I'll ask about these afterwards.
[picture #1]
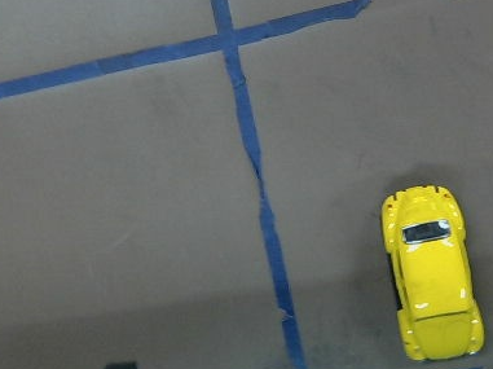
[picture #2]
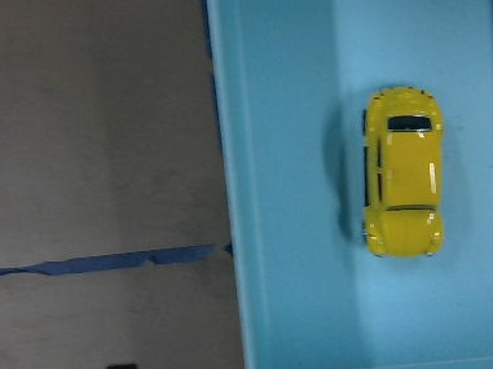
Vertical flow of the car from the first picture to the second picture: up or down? up
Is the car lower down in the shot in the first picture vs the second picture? yes
